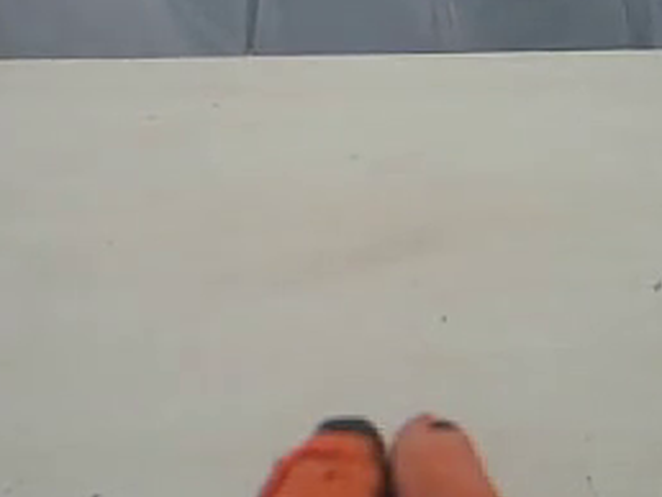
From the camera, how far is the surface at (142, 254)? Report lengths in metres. I'd estimate 0.525 metres.
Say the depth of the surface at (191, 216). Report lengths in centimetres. It's roughly 54.9 centimetres from the lens.
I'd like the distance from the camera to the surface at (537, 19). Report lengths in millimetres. 825 millimetres, roughly.
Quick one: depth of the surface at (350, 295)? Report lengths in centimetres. Depth: 49.1 centimetres.
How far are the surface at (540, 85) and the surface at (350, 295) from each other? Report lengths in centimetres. Best guess: 21.2 centimetres.
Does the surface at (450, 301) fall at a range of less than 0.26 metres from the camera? Nope
